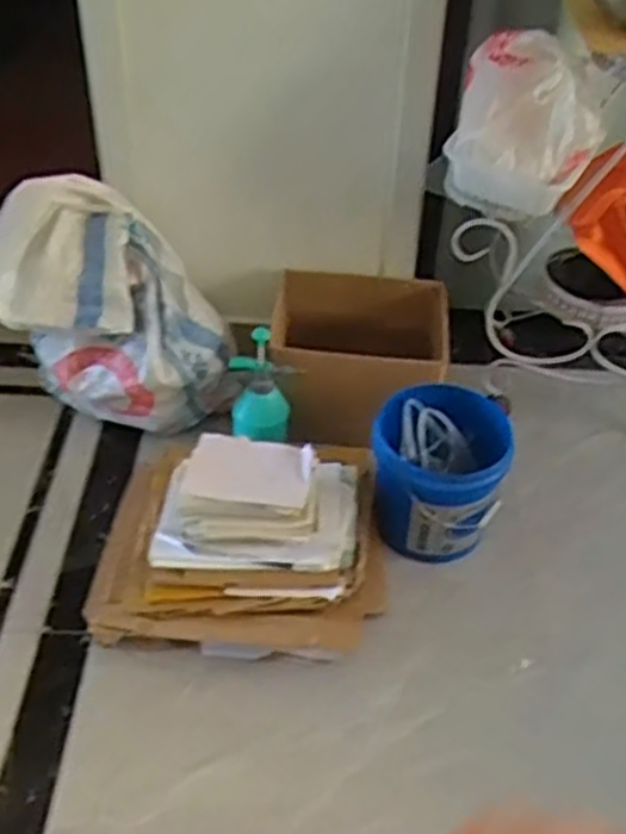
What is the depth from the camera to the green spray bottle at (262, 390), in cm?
176.4
